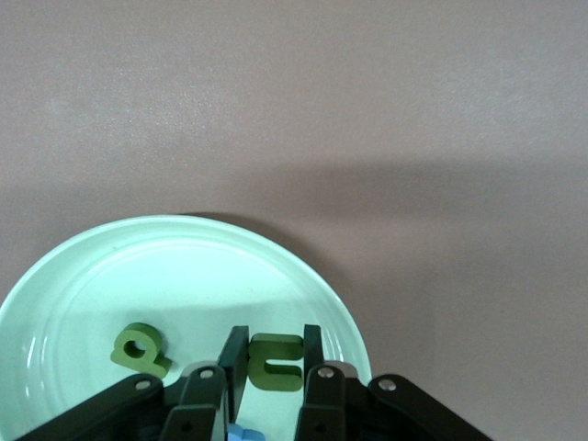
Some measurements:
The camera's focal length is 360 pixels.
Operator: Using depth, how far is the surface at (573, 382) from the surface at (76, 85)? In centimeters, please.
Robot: around 33 centimeters
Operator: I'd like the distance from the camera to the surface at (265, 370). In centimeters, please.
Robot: around 15 centimeters
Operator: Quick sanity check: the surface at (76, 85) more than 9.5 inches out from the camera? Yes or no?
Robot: no
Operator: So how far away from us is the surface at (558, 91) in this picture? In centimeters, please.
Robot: around 18 centimeters
